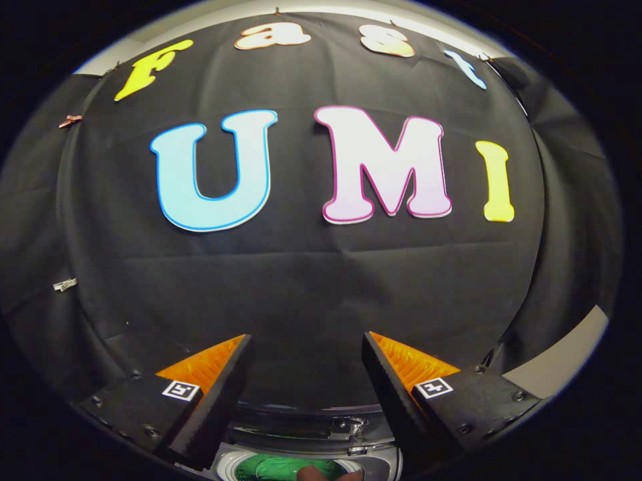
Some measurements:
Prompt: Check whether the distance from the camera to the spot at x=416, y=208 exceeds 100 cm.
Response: No.

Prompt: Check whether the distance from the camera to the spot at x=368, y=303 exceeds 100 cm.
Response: No.

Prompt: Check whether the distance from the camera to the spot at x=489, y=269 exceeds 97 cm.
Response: No.

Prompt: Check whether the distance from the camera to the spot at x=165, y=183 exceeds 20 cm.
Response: Yes.

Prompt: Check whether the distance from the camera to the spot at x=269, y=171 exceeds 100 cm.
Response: No.

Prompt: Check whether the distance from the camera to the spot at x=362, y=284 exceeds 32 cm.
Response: Yes.

